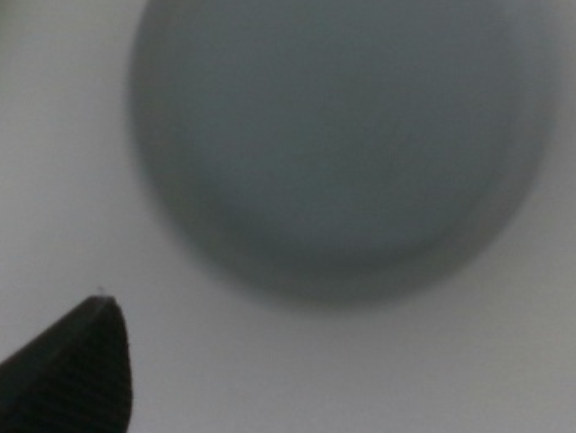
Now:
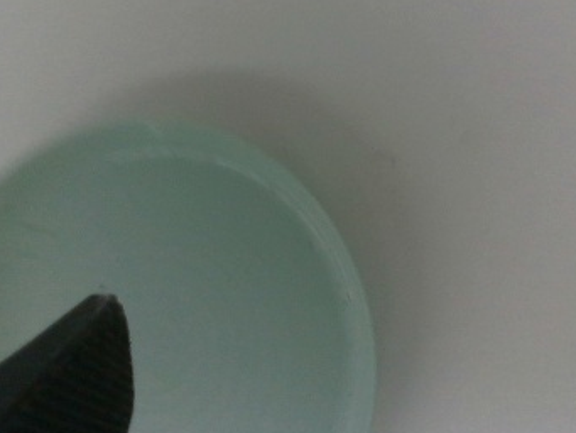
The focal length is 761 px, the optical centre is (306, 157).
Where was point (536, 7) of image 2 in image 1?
out of view
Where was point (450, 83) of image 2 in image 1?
out of view
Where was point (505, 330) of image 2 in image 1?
out of view
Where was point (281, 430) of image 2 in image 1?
out of view
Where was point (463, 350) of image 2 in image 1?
out of view
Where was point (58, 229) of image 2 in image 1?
out of view
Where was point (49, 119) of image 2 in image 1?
out of view
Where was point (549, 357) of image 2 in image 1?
out of view
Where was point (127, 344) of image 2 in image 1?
on the gripper
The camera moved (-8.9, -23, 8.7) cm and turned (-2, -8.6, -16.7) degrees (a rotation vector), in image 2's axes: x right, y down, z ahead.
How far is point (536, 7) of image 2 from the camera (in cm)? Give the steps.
In image 1: out of view, so can't triangulate
Depth: about 30.6 cm
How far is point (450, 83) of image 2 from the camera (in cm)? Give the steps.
In image 1: out of view, so can't triangulate
Depth: about 30.8 cm
